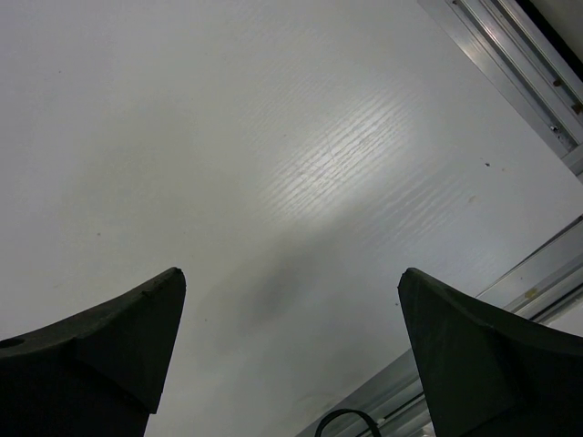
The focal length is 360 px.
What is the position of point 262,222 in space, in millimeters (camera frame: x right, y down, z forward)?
(-28, 0, 285)

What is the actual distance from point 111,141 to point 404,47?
0.802 ft

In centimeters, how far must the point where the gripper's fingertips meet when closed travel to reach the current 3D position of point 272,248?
13.8

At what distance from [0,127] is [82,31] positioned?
4.35 inches

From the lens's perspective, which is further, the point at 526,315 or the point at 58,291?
the point at 58,291

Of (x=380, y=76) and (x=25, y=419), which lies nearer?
(x=25, y=419)

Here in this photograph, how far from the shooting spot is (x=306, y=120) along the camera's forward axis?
0.905 ft

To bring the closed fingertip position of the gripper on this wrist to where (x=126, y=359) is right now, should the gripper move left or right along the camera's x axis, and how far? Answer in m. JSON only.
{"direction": "left", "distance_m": 0.043}

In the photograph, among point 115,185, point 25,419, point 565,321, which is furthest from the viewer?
point 115,185

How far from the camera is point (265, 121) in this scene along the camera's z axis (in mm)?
280

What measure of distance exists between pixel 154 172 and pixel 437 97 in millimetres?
229

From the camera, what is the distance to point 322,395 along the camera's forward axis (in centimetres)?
29.0

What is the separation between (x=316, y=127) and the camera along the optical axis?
0.275m

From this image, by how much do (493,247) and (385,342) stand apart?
0.109 metres

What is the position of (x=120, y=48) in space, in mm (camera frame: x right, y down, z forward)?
(-145, -142, 290)

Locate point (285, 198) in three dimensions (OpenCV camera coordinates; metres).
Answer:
(-0.010, -0.019, 0.282)

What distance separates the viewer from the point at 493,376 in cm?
8.1

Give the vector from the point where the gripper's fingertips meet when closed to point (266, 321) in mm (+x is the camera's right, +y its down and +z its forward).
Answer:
(-23, 59, 142)

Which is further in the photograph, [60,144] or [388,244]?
[60,144]

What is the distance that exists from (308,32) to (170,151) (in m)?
0.143

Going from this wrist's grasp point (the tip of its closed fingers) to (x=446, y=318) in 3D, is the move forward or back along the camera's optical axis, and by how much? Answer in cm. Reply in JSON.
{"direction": "back", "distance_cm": 4.5}

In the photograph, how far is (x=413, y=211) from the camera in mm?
271

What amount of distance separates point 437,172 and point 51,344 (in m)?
0.256

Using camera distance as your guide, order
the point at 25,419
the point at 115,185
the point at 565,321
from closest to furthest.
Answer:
the point at 25,419 → the point at 565,321 → the point at 115,185

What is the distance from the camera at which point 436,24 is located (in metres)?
0.260

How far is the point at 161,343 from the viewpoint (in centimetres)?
12.1

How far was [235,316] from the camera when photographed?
0.964ft
